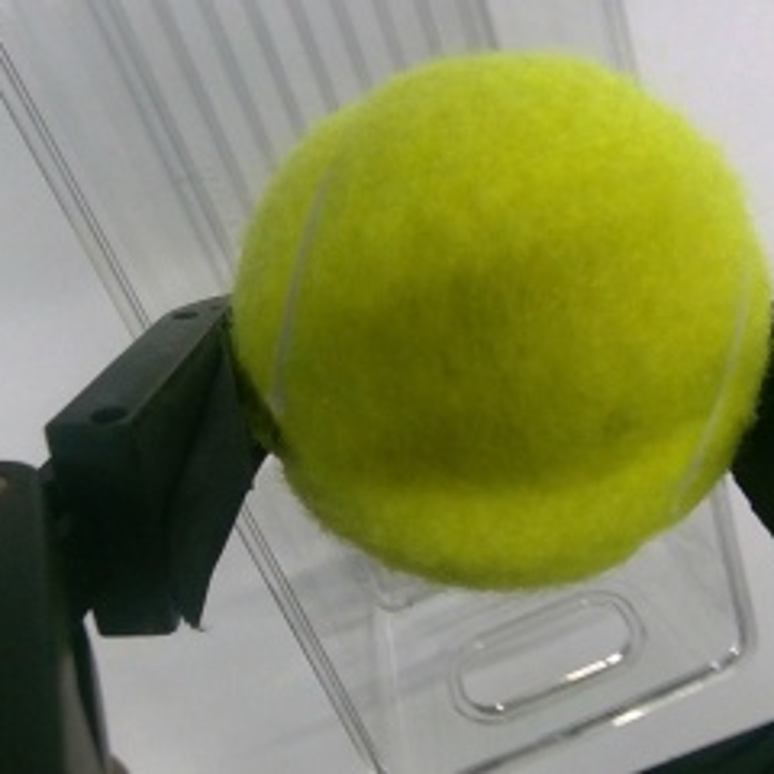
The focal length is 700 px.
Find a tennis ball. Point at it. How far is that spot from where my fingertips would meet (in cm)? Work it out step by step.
Where the fingertips would meet: at (489, 357), depth ≈ 10.8 cm
Tennis ball: at (501, 295), depth ≈ 8.1 cm
Forward = object depth - fingertip depth = 8.1 - 10.8 = -2.7 cm
Right of the fingertips ≈ 0.0 cm
Down from the fingertips ≈ -0.6 cm
Straight-line distance = √(forward² + right² + down²) = √((-2.7)² + 0.0² + (-0.6)²) = 2.8 cm
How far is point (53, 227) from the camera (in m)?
0.172
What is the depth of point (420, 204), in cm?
8.2
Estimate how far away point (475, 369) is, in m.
0.083
